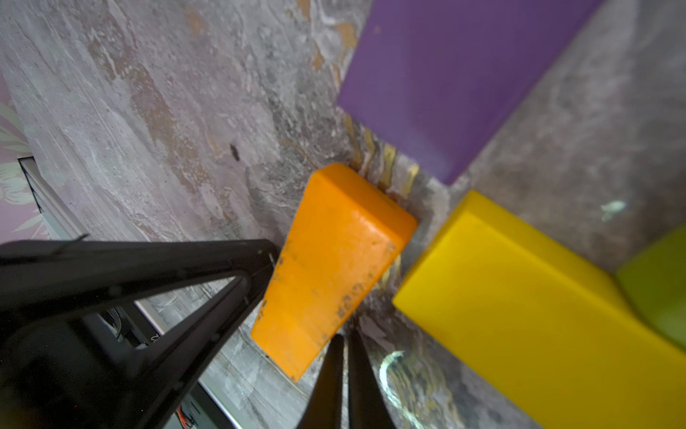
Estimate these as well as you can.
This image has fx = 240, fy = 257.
(1) Looking at the picture, what's the actual width of the orange block, in centimeters? Digits only.
Solution: 2.8
